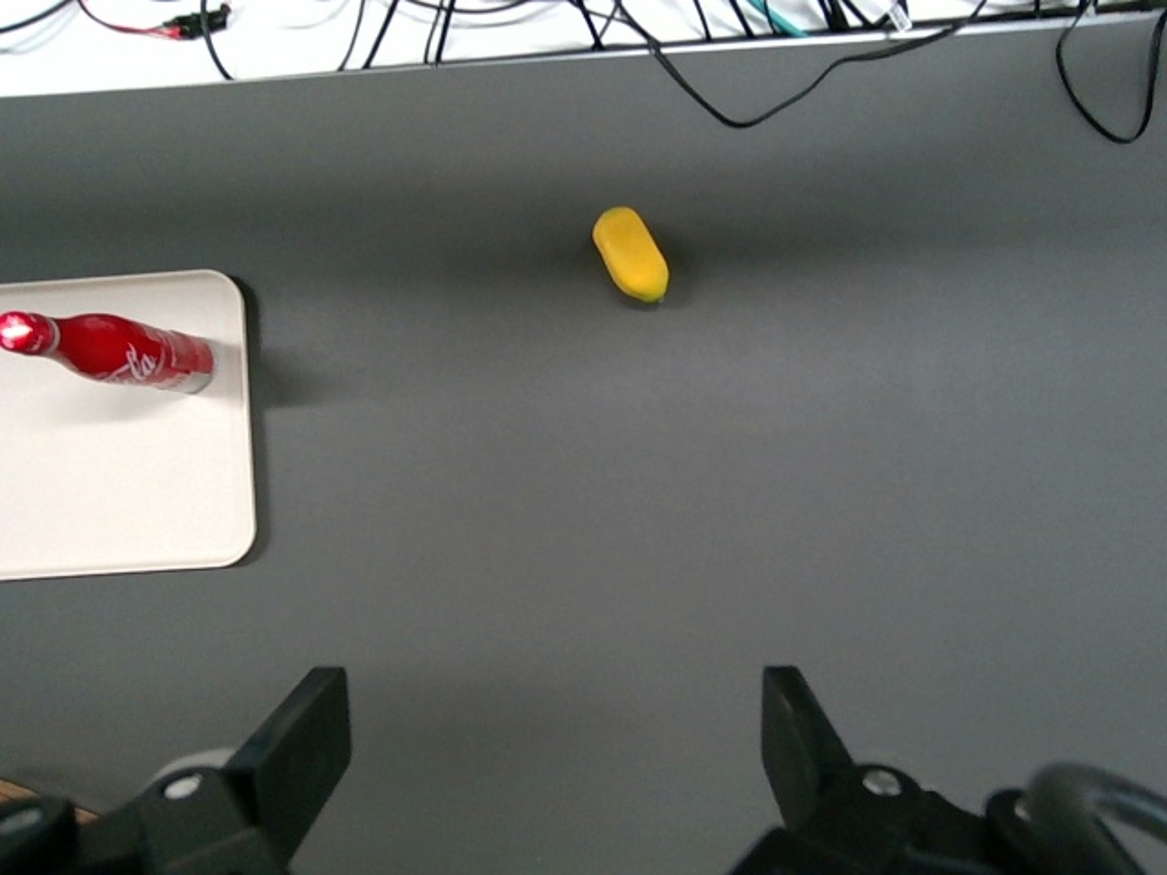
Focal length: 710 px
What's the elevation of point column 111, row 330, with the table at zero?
Its height is 12.1 centimeters.
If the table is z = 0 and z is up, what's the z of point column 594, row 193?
It's 0.0 centimeters up.
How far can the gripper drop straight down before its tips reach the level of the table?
The drop is 47.3 centimeters.
